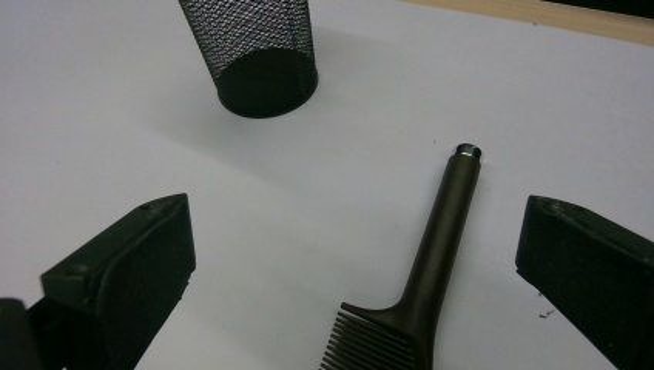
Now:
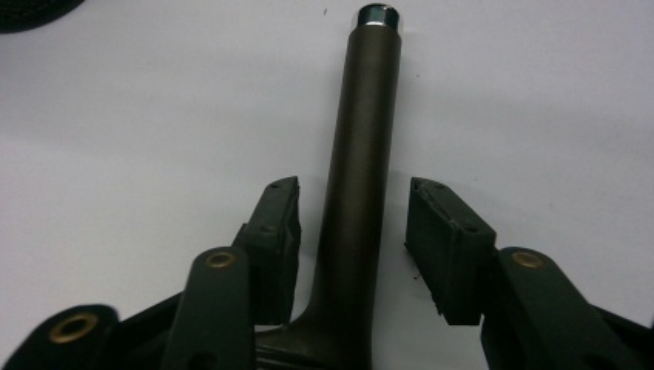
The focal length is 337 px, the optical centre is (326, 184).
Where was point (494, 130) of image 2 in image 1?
hidden
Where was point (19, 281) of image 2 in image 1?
[230, 247]
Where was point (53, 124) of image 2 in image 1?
[265, 169]
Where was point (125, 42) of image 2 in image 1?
[313, 135]
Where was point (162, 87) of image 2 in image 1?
[330, 163]
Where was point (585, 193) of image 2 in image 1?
hidden
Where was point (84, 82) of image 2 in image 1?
[286, 151]
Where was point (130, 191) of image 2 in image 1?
[300, 215]
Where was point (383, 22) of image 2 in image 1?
[471, 154]
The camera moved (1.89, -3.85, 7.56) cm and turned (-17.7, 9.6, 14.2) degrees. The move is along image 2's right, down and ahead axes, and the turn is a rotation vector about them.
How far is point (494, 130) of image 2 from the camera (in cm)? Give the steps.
Same point in image 1: hidden, so can't triangulate
Depth ≈ 12.2 cm
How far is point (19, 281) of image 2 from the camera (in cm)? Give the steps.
Same point in image 1: (230, 247)
Lens distortion: small
With the camera's turn undone = (230, 247) rotated by (17.7, -9.6, -14.2) degrees = (175, 173)
Parallax in x = 175 − 19 = 156 px
Pixels from centre = 175 − 326 = -151 px
Depth = (focal length × move right − pixels from centre × move ahead) / parallax = (337 × 1.89 − (-151) × 7.56) / 156 = (636.93 − (-1141.56)) / 156 = 1778.49 / 156 = 11.4 cm
